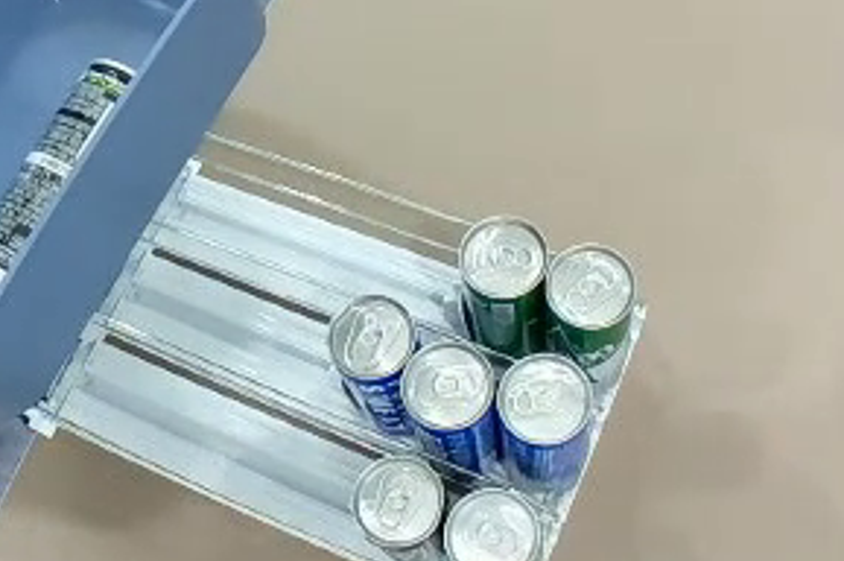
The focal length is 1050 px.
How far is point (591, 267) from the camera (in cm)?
58.1
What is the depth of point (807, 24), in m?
0.776
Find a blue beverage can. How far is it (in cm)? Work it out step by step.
Position in the image: (451, 375)
Endpoints: (408, 410), (492, 406)
Span in pixels = sqrt((492 - 408)^2 + (410 - 406)^2) = 84 px
Actual span: about 4.6 cm
Distance from the camera = focal length * actual span / span in pixels = 1050 * 4.6 / 84 = 57.5 cm
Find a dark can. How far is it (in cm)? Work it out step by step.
Position in the image: (372, 331)
Endpoints: (334, 360), (404, 367)
Span in pixels = sqrt((404 - 334)^2 + (367 - 360)^2) = 70 px
Actual span: about 4.0 cm
Distance from the camera = focal length * actual span / span in pixels = 1050 * 4.0 / 70 = 60.0 cm
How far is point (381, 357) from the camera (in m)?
0.587
